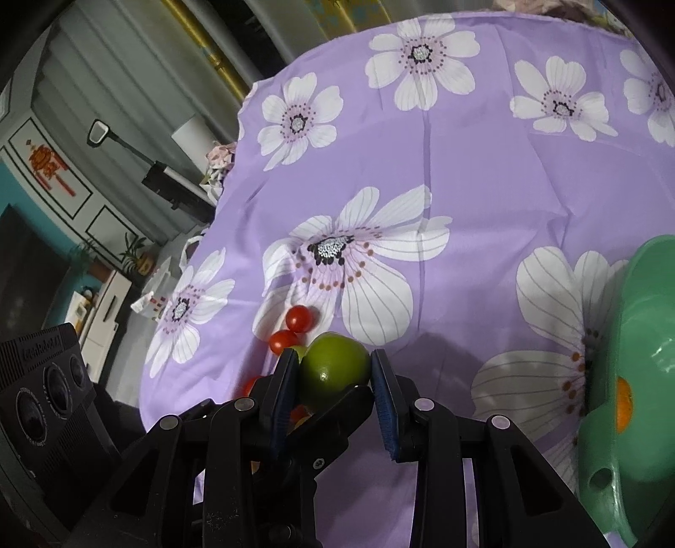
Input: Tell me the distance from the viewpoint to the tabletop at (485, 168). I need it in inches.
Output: 9.9
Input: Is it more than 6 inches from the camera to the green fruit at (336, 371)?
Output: no
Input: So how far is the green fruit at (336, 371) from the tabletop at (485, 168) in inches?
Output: 11.6
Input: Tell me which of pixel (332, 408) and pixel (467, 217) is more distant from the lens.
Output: pixel (467, 217)
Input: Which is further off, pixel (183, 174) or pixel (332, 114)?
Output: pixel (183, 174)
